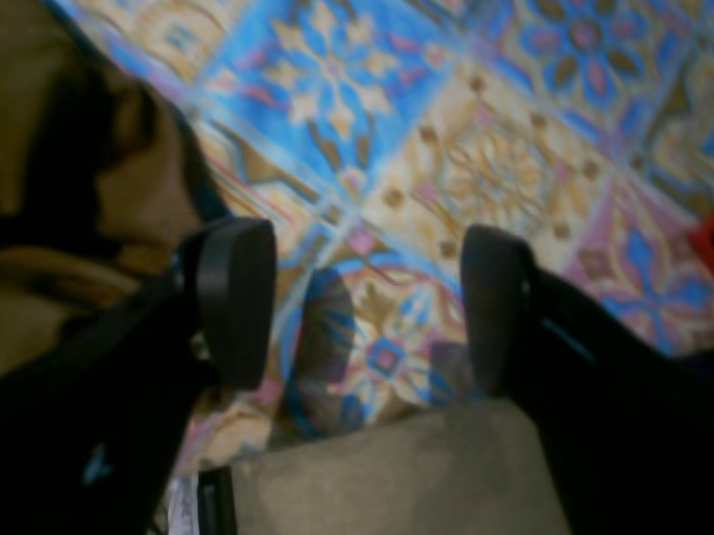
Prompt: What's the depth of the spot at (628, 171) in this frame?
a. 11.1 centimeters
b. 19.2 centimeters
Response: b. 19.2 centimeters

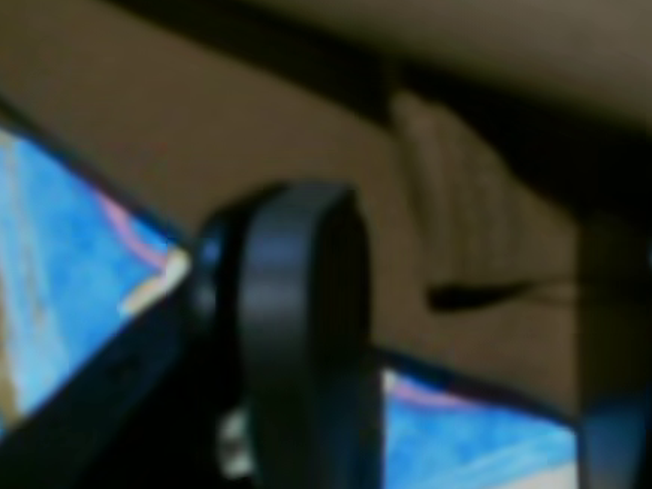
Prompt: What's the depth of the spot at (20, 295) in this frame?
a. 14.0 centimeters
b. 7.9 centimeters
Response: a. 14.0 centimeters

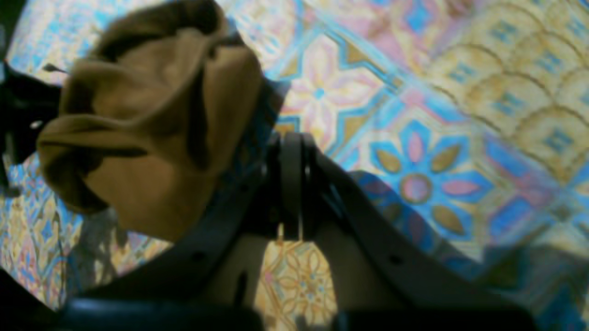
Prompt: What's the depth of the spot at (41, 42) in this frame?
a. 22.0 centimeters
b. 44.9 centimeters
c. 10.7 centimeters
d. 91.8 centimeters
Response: b. 44.9 centimeters

